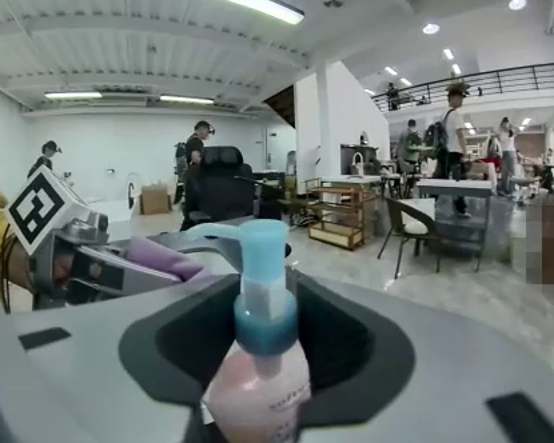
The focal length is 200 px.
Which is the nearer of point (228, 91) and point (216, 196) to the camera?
point (216, 196)

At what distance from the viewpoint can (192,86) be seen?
335.4cm

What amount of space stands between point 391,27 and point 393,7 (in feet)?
0.856

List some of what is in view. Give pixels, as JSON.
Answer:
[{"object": "pink plastic soap dispenser", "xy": [259, 396]}]

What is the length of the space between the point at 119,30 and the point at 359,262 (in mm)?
3754

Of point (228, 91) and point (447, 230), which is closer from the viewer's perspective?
point (447, 230)

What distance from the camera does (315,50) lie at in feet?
8.179

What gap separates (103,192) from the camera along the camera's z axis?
149.59 inches

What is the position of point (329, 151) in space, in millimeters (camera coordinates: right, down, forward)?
(805, -1043, 2883)

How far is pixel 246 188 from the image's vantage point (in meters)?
1.585

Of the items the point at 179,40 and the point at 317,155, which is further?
the point at 317,155

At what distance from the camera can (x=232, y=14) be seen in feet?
5.234

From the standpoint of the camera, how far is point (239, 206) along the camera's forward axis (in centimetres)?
154.6

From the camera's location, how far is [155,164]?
4282 mm

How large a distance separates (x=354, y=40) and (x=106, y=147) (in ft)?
17.727

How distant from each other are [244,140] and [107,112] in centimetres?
354.0

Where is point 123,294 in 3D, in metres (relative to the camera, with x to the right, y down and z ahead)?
(-0.131, 0.069, 0.150)

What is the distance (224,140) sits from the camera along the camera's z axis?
4808 mm
